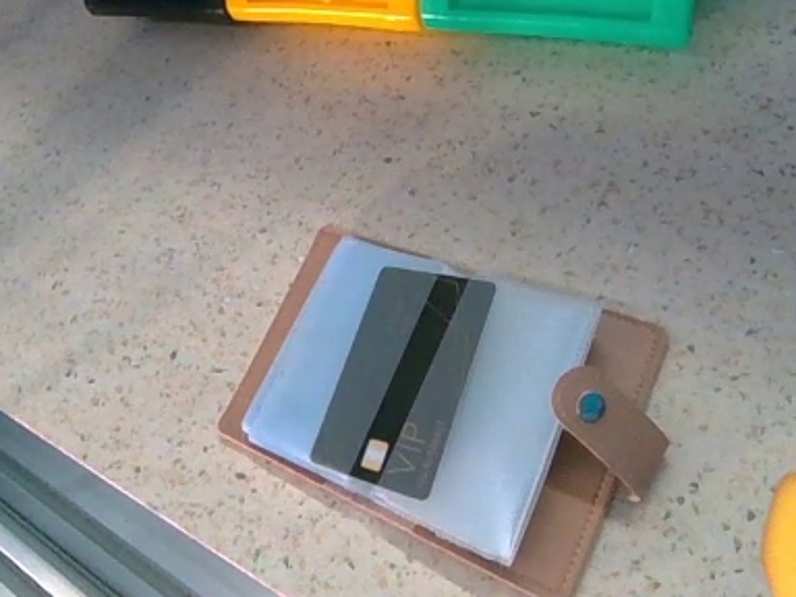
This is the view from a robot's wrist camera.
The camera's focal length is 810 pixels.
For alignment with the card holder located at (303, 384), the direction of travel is left.
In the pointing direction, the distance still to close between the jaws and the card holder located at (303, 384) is 20.2 centimetres.
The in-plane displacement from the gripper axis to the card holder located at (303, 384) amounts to 2.0 centimetres to the left and 13.8 centimetres down.
